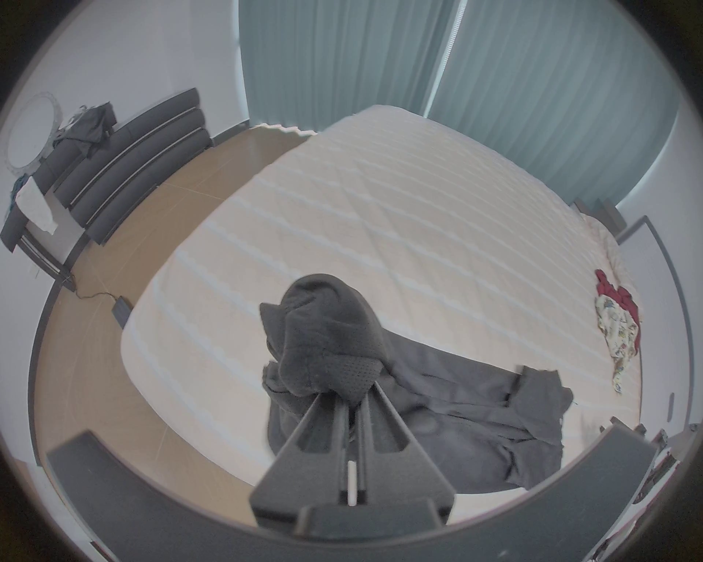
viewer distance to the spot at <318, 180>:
39.5 cm.
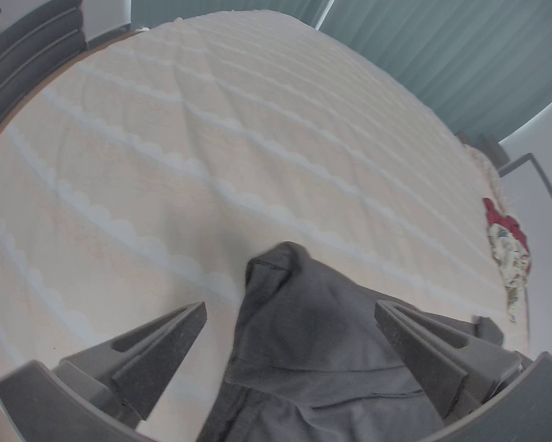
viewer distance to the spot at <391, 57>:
81.2 cm.
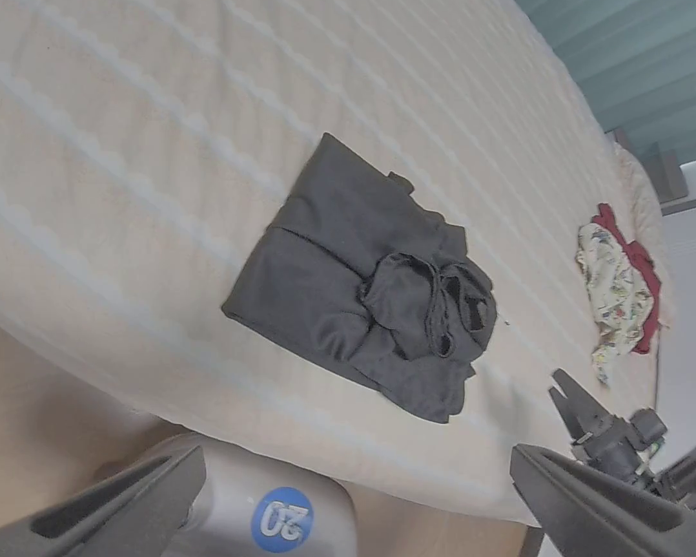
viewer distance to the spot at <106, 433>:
47.3 cm.
